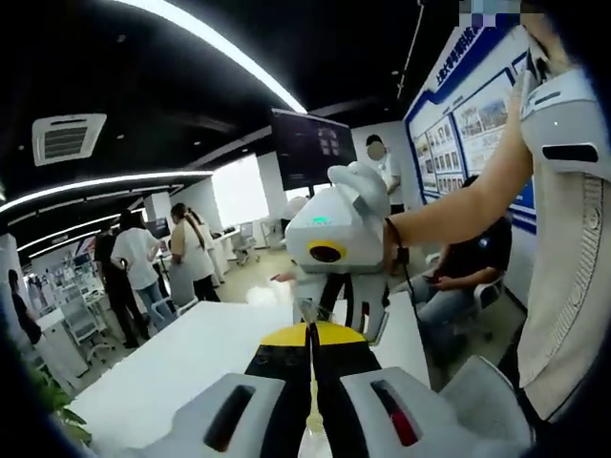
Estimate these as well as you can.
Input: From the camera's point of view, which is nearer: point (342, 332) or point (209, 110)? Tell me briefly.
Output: Going with point (342, 332).
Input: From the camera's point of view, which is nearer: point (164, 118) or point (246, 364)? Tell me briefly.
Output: Going with point (246, 364).
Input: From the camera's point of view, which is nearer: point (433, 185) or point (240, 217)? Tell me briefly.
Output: Going with point (433, 185).
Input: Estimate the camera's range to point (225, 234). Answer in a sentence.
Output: The depth is 466cm.
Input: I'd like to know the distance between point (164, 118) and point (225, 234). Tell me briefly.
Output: Roughly 315cm in a straight line.
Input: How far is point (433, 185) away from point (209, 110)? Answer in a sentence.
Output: That's roughly 400cm.
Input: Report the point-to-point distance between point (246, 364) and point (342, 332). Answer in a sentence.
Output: They're about 65cm apart.
